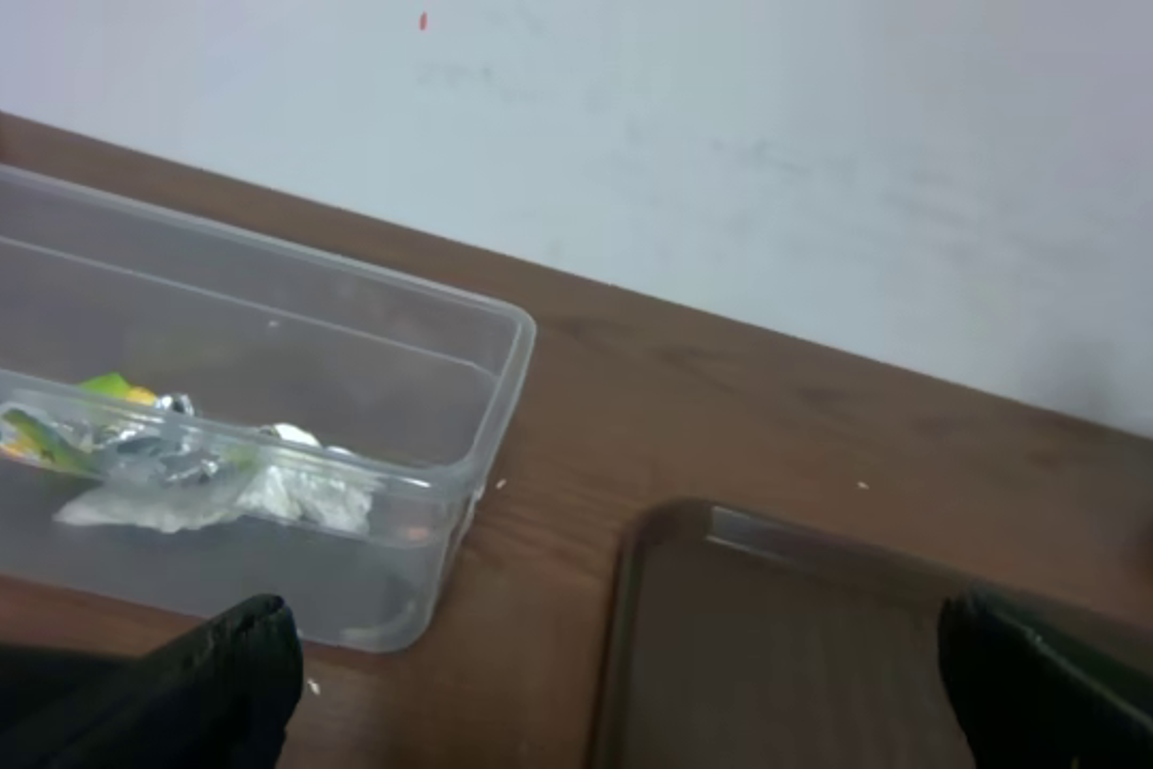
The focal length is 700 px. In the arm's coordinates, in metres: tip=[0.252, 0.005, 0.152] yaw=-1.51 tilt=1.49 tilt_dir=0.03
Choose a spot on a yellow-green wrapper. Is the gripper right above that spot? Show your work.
Yellow-green wrapper: pixel (92, 402)
Spot straight below the gripper: below the image
Error right in the image ~ -0.139 m
Error up in the image ~ 0.109 m
Image right, in the arm's axes = (cos(yaw), sin(yaw)) = (cos(-1.51), sin(-1.51)) = (0.061, -0.998)
Image up, in the arm's axes = (-sin(yaw), cos(yaw)) = (0.998, 0.061)
Move = error right * image right + error up * image up = -0.139 * (0.061, -0.998) + 0.109 * (0.998, 0.061) = (0.100, 0.145) m
Target = tip + move = (0.252, 0.005) + (0.100, 0.145) = (0.352, 0.150) m
Length of the move = sqrt(0.100**2 + 0.145**2) = 0.176 m
Lined up (within 0.02 m)? 0.176 >= 0.02, so no
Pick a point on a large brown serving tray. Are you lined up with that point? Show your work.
Large brown serving tray: pixel (784, 639)
Spot straight below the gripper: below the image
Error right in the image ~ 0.131 m
Error up in the image ~ 0.151 m
Image right, in the arm's axes = (cos(yaw), sin(yaw)) = (cos(-1.51), sin(-1.51)) = (0.061, -0.998)
Image up, in the arm's axes = (-sin(yaw), cos(yaw)) = (0.998, 0.061)
Move = error right * image right + error up * image up = 0.131 * (0.061, -0.998) + 0.151 * (0.998, 0.061) = (0.159, -0.122) m
Target = tip + move = (0.252, 0.005) + (0.159, -0.122) = (0.411, -0.117) m
Length of the move = sqrt(0.159**2 + (-0.122)**2) = 0.200 m
Lined up (within 0.02 m)? 0.200 >= 0.02, so no
